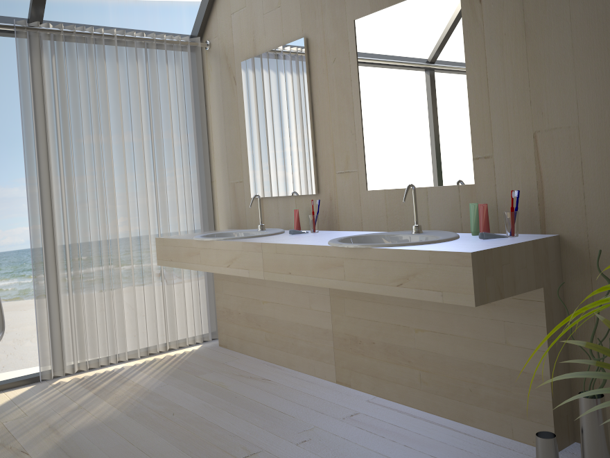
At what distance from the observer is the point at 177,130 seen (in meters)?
4.05

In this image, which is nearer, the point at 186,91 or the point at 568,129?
the point at 568,129

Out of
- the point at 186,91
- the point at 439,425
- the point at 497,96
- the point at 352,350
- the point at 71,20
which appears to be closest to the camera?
the point at 497,96

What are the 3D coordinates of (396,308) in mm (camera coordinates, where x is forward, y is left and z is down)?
(2834, -418, 359)

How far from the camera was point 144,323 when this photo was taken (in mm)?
3921

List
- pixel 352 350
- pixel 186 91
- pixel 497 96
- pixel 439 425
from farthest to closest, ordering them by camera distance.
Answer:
1. pixel 186 91
2. pixel 352 350
3. pixel 439 425
4. pixel 497 96

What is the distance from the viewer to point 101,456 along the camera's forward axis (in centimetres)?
254

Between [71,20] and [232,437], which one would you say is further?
[71,20]

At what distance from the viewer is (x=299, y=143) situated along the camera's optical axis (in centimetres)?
346

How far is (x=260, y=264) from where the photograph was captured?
9.71 ft

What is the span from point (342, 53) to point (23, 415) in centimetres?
242

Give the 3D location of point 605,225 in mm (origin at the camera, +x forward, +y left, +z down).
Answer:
(2172, -1054, -15)

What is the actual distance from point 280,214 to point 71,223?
49.4 inches

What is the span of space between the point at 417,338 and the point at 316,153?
118 centimetres

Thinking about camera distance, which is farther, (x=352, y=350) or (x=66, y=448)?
(x=352, y=350)

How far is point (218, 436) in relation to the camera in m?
2.66

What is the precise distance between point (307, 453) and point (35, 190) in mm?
2178

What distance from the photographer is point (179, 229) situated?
4.05 meters

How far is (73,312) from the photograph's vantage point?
3.70m

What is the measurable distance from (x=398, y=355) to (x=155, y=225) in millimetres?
1877

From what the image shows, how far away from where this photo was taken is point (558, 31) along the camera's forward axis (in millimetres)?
2217

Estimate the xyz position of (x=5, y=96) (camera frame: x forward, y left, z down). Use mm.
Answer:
(12592, 6256, -2757)

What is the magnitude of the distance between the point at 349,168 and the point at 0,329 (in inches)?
76.7
